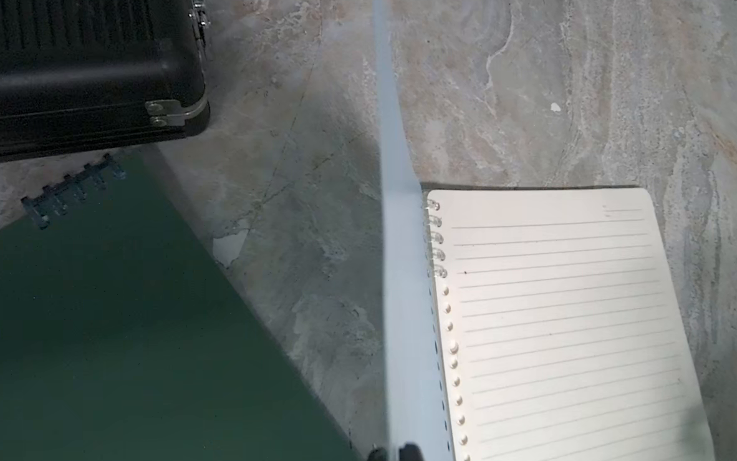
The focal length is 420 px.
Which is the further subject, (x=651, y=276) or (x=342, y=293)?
(x=651, y=276)

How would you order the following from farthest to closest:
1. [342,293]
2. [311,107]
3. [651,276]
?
[651,276]
[311,107]
[342,293]

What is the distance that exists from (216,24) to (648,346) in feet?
1.10

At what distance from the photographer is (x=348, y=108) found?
26.3 cm

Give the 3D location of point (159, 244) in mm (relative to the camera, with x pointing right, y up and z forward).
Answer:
(-105, -7, 219)

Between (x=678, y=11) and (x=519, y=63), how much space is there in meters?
0.19

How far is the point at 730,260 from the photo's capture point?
30.4 cm

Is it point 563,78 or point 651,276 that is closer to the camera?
point 651,276

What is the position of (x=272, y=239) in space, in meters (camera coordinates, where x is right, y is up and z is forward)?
(-0.052, -0.005, 0.235)

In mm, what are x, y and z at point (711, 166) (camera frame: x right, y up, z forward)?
(280, 49, 323)

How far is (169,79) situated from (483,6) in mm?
233

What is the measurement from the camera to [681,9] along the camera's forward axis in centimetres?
36.1

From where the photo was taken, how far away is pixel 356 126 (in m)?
0.26

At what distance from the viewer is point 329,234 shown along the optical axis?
0.24 metres

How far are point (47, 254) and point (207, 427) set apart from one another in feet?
0.35

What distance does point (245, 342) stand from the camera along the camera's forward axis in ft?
0.71

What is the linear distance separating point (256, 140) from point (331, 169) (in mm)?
45

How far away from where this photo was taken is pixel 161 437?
202 millimetres

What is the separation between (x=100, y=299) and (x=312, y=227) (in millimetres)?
106

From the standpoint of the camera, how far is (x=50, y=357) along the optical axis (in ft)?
0.66

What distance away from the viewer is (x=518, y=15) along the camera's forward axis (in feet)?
1.03

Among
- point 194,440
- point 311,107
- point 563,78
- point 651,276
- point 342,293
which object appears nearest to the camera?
point 194,440

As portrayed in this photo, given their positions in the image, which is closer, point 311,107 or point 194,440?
point 194,440
